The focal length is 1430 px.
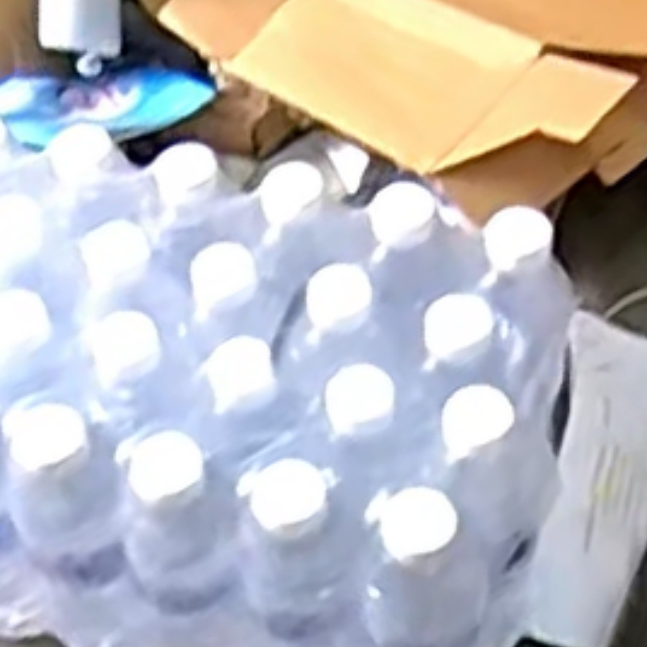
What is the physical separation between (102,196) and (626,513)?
35.9cm

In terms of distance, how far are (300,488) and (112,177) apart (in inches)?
9.21

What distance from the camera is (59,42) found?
1.042 m

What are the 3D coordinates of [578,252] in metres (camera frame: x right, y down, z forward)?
(0.183, -0.051, 1.046)

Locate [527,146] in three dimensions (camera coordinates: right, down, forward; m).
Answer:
(0.126, -0.110, 0.901)

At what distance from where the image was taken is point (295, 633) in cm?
71.5

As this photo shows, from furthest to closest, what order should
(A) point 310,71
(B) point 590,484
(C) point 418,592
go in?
1. (A) point 310,71
2. (B) point 590,484
3. (C) point 418,592

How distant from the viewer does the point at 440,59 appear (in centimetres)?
96.1

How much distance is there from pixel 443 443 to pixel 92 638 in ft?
0.916

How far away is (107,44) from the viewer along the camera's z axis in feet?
3.475

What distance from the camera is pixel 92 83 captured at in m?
1.084

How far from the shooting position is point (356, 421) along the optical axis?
69.2 centimetres

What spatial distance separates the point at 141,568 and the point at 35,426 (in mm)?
87

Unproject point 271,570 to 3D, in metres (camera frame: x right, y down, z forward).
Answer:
(-0.025, 0.119, 0.681)

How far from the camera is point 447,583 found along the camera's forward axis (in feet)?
2.150

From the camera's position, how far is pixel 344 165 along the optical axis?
43.12 inches

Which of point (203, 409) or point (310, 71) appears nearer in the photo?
point (203, 409)

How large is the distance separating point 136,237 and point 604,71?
12.20 inches

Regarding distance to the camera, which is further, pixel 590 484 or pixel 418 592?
pixel 590 484

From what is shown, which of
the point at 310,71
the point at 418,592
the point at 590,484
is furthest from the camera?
the point at 310,71

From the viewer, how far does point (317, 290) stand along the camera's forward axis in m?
0.737

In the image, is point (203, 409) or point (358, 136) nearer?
point (203, 409)

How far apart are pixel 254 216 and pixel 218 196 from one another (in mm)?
25
